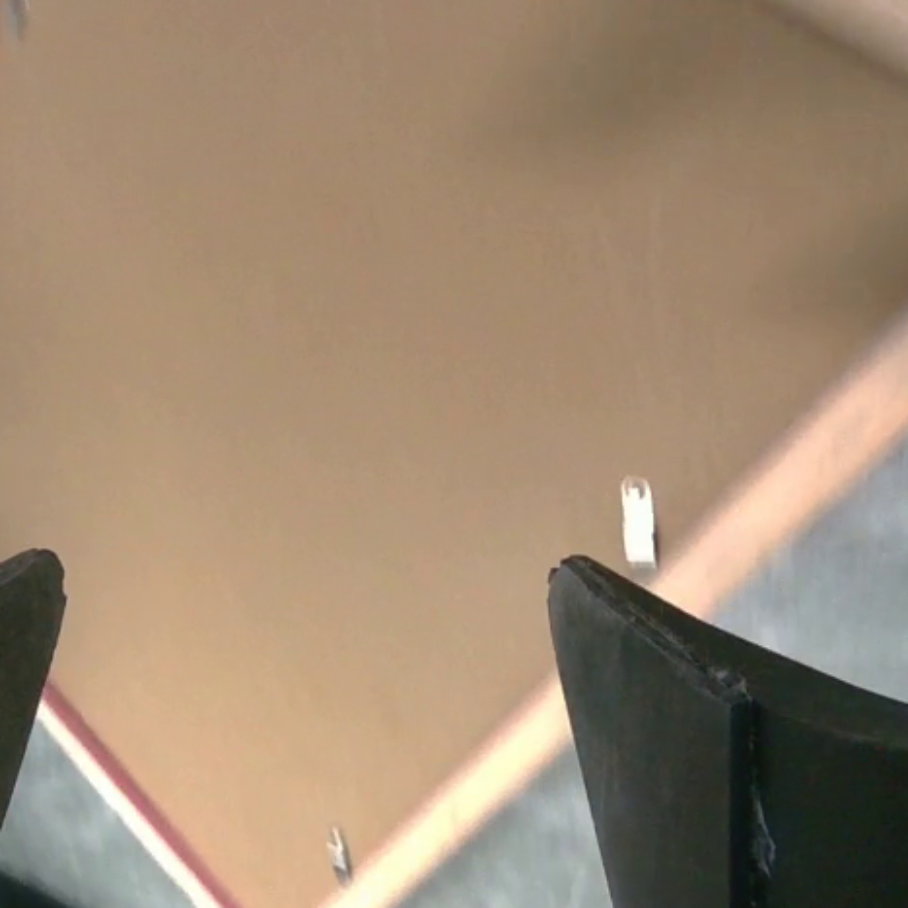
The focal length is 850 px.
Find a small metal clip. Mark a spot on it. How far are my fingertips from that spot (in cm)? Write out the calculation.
Where the fingertips would meet: pixel (305, 569), depth ~ 14.9 cm
Small metal clip: pixel (634, 487), depth ~ 22.7 cm
Forward = object depth - fingertip depth = 22.7 - 14.9 = 7.8 cm
Right of the fingertips ~ 8.6 cm
Down from the fingertips ~ -1.2 cm
Distance = sqrt(forward**2 + right**2 + down**2) = sqrt(7.8**2 + 8.6**2 + (-1.2)**2) = 11.7 cm
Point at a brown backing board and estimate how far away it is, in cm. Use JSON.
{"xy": [308, 490], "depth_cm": 29.7}
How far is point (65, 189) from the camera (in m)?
0.325
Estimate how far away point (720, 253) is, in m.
0.196
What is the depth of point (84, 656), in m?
0.414
